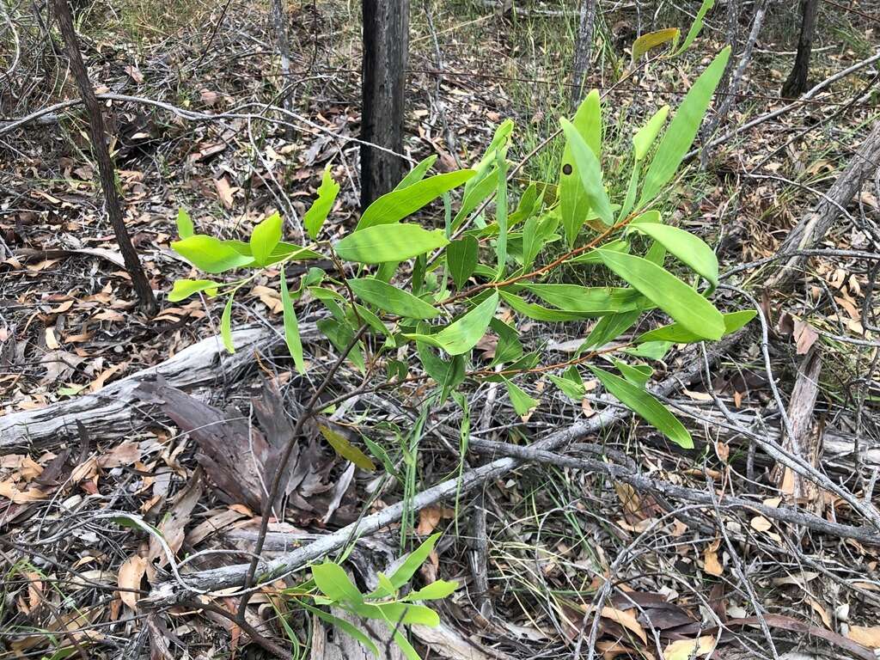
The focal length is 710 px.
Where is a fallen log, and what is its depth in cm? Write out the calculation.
Pixel: (399, 509)
Edge pixels: (143, 606), (737, 337)
Apparent span = √((737 - 143)² + (606 - 337)²) = 652 px
True span ≈ 128.1 cm
Depth = focal length · true span / apparent span = 710 · 128.1 / 652 = 139.5 cm
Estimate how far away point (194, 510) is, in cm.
156.1
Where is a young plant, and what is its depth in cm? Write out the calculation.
Pixel: (499, 269)
Edge pixels: (169, 296), (710, 252)
Apparent span = √((710 - 169)² + (296 - 252)²) = 543 px
True span ≈ 69.1 cm
Depth = focal length · true span / apparent span = 710 · 69.1 / 543 = 90.4 cm
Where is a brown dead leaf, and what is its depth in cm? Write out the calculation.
Pixel: (131, 579)
Edge pixels: (126, 605), (136, 554)
Apparent span = √((136 - 126)² + (605 - 554)²) = 52 px
True span ≈ 10.1 cm
Depth = focal length · true span / apparent span = 710 · 10.1 / 52 = 137.9 cm
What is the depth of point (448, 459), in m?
1.681
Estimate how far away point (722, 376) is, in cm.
195.1
